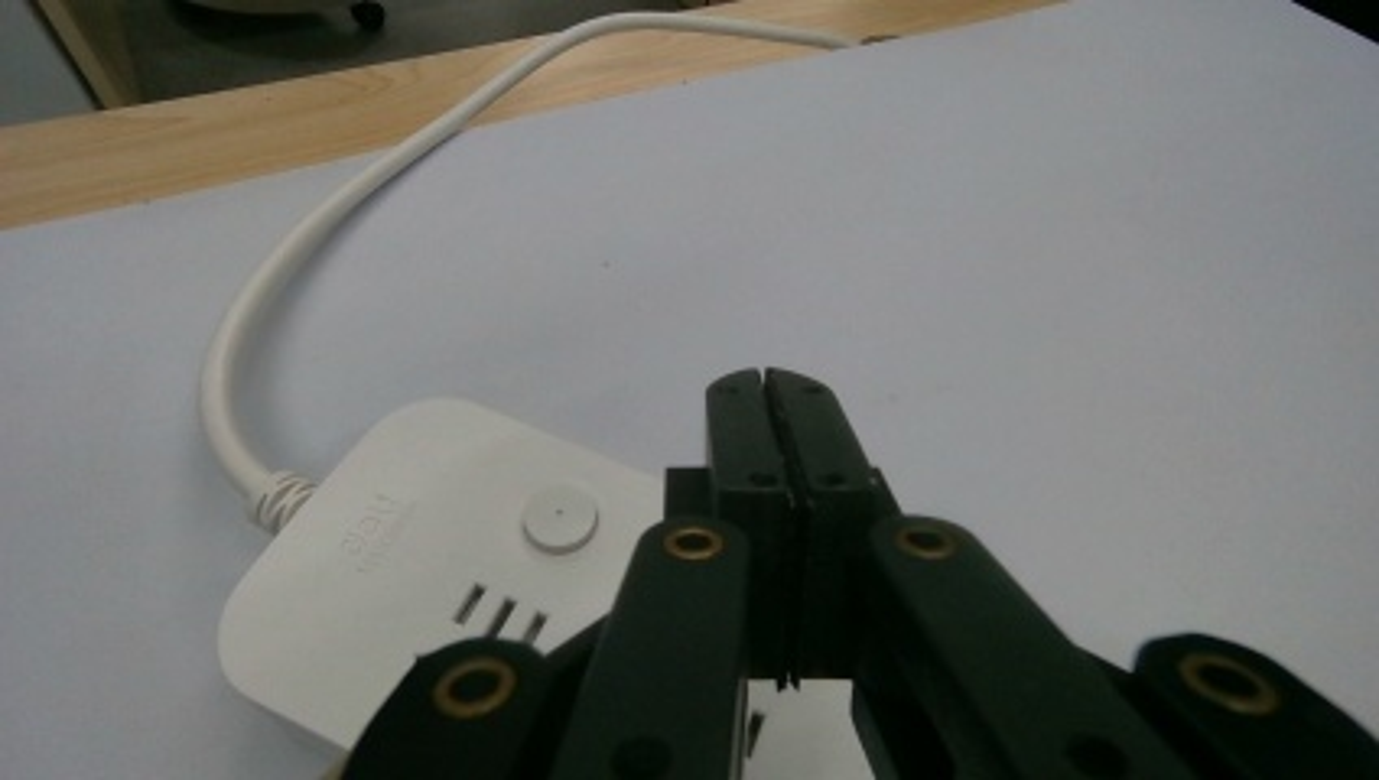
> will need to grip the round button near (561, 508), how wide is it
A) 14 millimetres
B) 28 millimetres
C) 56 millimetres
A
